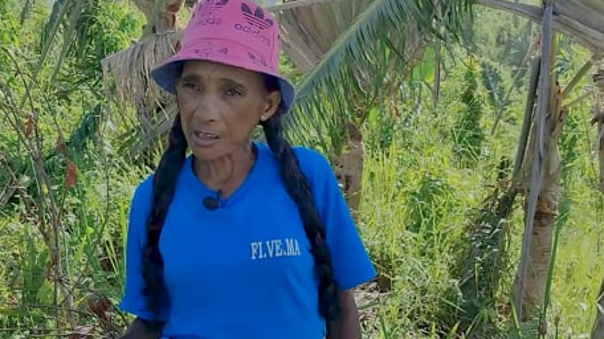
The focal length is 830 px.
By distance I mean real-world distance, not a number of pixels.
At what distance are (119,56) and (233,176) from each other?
7.99 ft

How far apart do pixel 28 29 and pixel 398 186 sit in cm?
571

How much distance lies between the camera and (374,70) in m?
2.87

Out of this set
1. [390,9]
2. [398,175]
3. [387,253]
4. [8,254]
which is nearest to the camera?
[390,9]

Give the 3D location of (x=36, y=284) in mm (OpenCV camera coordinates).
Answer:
(-1123, 484, 3460)

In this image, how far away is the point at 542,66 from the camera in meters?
2.61

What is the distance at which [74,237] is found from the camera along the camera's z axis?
154 inches

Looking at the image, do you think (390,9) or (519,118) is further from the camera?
(519,118)

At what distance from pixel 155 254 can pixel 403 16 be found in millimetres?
1473

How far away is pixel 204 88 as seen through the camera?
154 cm

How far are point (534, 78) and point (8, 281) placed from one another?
235 cm

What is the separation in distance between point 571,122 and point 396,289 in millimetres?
3147

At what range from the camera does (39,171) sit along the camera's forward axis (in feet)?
8.77

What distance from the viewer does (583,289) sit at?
4.36 metres

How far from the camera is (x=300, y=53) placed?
439cm

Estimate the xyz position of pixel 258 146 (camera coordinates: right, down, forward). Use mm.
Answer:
(-87, -47, 1670)

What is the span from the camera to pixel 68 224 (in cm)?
416

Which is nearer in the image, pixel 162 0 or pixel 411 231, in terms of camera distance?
pixel 162 0

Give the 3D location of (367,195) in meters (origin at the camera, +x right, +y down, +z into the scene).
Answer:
(0.41, 0.16, 5.23)

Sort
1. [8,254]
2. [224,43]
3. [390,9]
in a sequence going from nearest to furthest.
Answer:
[224,43], [390,9], [8,254]

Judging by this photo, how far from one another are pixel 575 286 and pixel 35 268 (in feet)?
9.01

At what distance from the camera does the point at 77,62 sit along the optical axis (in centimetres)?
772

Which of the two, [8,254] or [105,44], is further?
[105,44]
